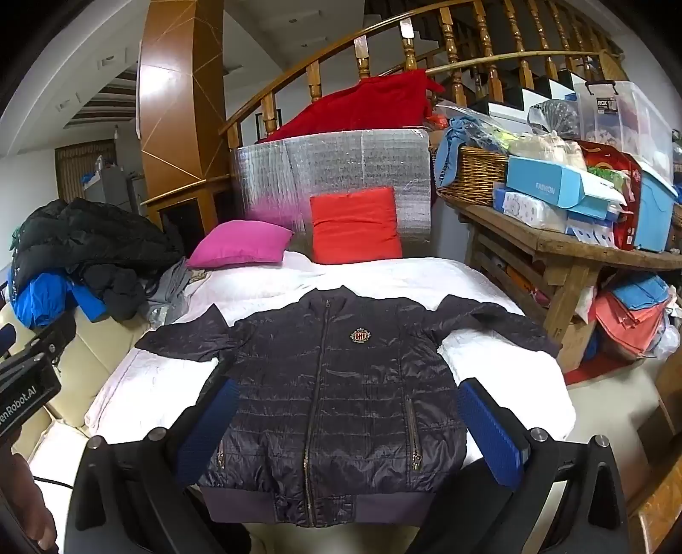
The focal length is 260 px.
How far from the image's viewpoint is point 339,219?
1188mm

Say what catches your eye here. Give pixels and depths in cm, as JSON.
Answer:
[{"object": "pink cushion", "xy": [239, 243], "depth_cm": 92.0}, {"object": "white bed sheet", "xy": [141, 384], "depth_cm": 53.4}, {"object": "cluttered wooden table", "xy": [567, 252], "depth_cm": 49.2}, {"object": "red cushion", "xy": [354, 226], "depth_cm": 116.4}, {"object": "dark navy quilted jacket", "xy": [337, 396], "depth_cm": 46.8}]

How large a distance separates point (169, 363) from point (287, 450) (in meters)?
0.469

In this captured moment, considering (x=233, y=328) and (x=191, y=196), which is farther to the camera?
(x=191, y=196)

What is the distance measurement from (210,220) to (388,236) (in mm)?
851

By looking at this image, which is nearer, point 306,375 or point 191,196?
point 306,375

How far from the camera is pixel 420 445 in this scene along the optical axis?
365 millimetres

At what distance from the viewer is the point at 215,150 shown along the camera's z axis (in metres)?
1.072

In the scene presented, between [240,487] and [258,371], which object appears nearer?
[240,487]

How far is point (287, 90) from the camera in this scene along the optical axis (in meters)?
3.299

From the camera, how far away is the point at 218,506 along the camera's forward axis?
1.061ft

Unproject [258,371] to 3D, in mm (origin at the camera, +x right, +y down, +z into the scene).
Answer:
(-192, 156, 542)

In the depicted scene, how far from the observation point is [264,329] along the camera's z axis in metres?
0.677

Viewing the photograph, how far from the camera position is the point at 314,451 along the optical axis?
1.202 feet

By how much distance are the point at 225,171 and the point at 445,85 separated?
1329 mm

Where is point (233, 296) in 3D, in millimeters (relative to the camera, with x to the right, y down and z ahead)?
(-424, -16, 929)

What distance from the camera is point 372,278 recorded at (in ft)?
3.044

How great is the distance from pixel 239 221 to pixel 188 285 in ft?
1.197
